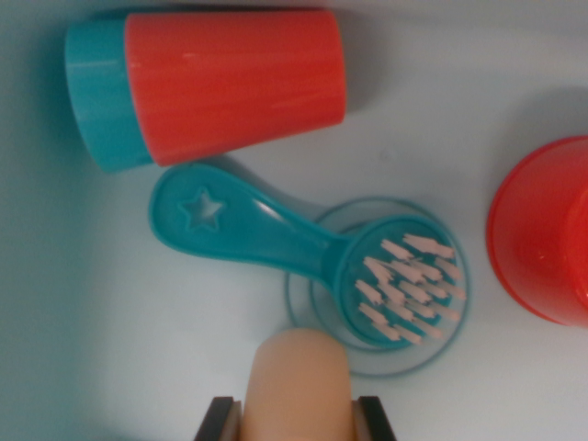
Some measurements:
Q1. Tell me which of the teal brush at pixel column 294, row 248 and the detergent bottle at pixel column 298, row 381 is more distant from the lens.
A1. The teal brush.

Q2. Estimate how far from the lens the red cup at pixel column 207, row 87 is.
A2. 14.3 cm.

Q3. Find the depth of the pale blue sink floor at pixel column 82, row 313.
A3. 17.6 cm.

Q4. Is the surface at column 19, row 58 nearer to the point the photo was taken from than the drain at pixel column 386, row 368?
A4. Yep.

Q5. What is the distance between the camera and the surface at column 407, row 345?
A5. 18.1 cm.

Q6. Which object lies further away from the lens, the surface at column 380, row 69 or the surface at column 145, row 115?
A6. The surface at column 380, row 69.

